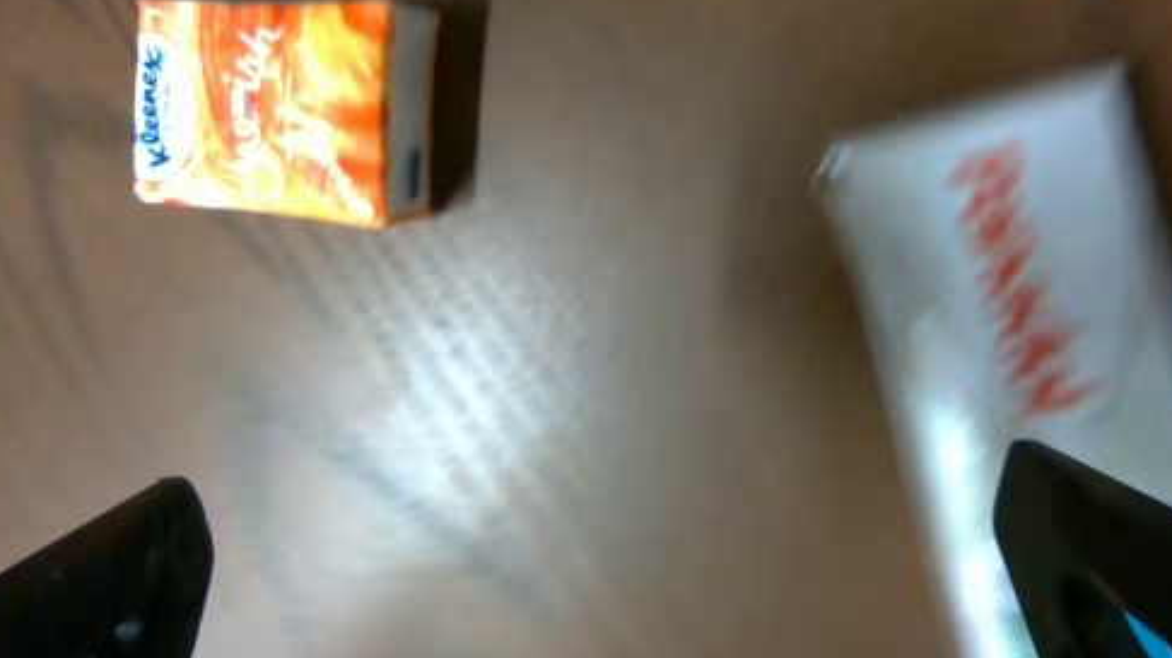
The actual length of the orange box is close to 73 mm.
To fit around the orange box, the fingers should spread 48 mm.
